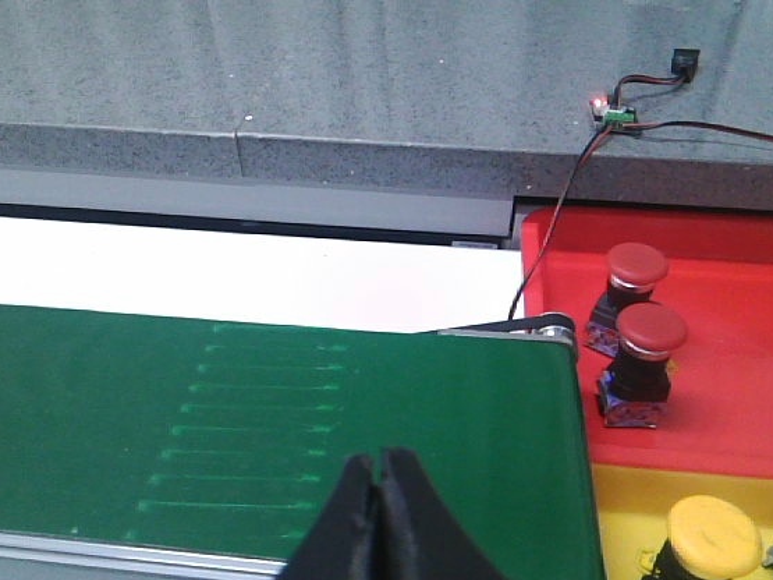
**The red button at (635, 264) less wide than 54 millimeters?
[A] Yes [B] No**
[A]

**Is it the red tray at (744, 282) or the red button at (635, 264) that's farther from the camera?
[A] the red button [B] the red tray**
[B]

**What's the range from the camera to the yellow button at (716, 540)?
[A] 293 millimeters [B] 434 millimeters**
[A]

